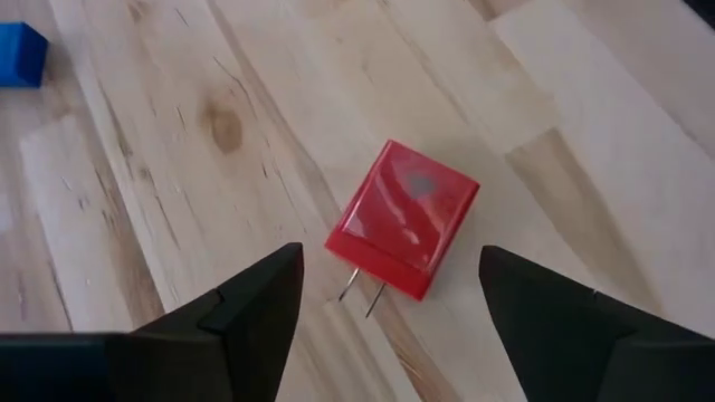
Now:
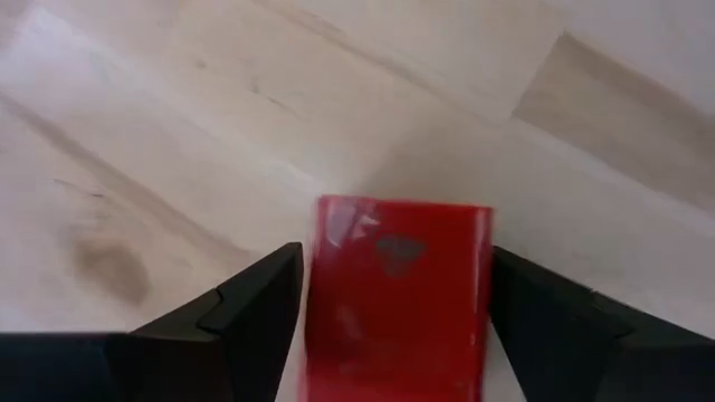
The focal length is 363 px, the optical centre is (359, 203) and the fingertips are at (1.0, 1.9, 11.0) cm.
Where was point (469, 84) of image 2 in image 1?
[486, 124]
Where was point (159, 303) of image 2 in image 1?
[240, 158]
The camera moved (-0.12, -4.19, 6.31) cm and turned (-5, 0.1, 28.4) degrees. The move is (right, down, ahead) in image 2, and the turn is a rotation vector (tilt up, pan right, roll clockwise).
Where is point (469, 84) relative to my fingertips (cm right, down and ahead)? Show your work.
Match in image 1: (486, 124)
Lens distortion: small
Corrected for the turn = (486, 124) rotated by (5, -0.1, -28.4) degrees = (427, 39)
Parallax in y = 39 - 84 = -45 px
Pixels from centre = 39 - 203 = -164 px
Depth = (focal length · move down - pixels from centre · move ahead) / parallax = (363 · (-4.19) - (-164) · 6.31) / (-45) = (-1520.97 - (-1034.84)) / (-45) = -486.13 / (-45) = 10.8 cm
Right of the camera = (x - centre x) · depth / focal length = (469 - 359) · 10.8 / 363 = 3.3 cm
Down from the camera = (y - centre y) · depth / focal length = (84 - 203) · 10.8 / 363 = -3.5 cm
From the fingertips = (right, down, depth) - fingertips = (3.3, -3.5, 10.8) - (1.0, 1.9, 11.0) = (2.3, -5.4, -0.2) cm
Between the fingers? no
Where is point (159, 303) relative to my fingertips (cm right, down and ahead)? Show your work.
Match in image 1: (240, 158)
Lens distortion: small
Corrected for the turn = (240, 158) rotated by (5, -0.1, -28.4) degrees = (224, 190)
Parallax in y = 190 - 303 = -113 px
Pixels from centre = 190 - 203 = -13 px
Depth = (focal length · move down - pixels from centre · move ahead) / parallax = (363 · (-4.19) - (-13) · 6.31) / (-113) = (-1520.97 - (-82.03)) / (-113) = -1438.94 / (-113) = 12.7 cm
Right of the camera = (x - centre x) · depth / focal length = (159 - 359) · 12.7 / 363 = -7.0 cm
Down from the camera = (y - centre y) · depth / focal length = (303 - 203) · 12.7 / 363 = 3.5 cm
From the fingertips = (right, down, depth) - fingertips = (-7.0, 3.5, 12.7) - (1.0, 1.9, 11.0) = (-8.0, 1.6, 1.7) cm
Between the fingers? no
